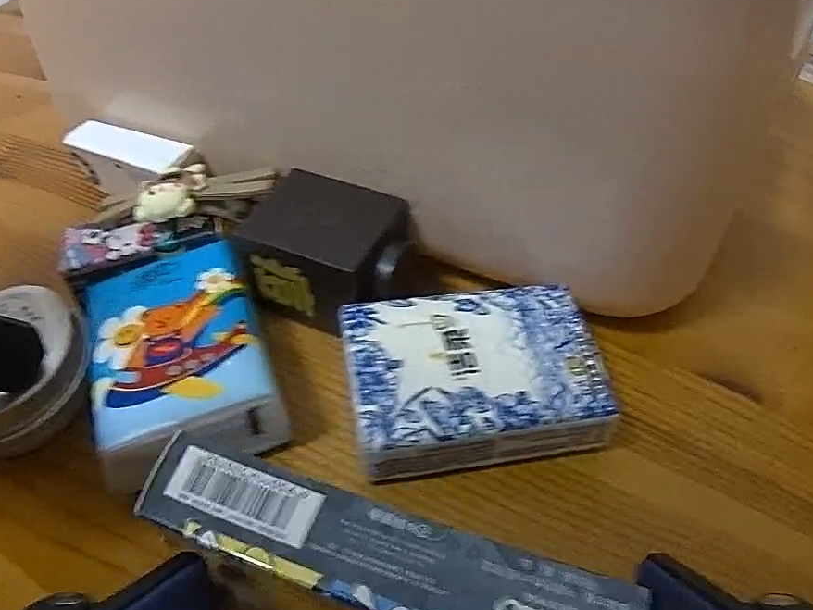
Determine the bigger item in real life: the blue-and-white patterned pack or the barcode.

the blue-and-white patterned pack

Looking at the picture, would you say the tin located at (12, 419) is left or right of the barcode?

left

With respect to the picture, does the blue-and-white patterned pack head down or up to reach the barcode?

down

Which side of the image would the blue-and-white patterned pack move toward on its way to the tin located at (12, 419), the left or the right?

left

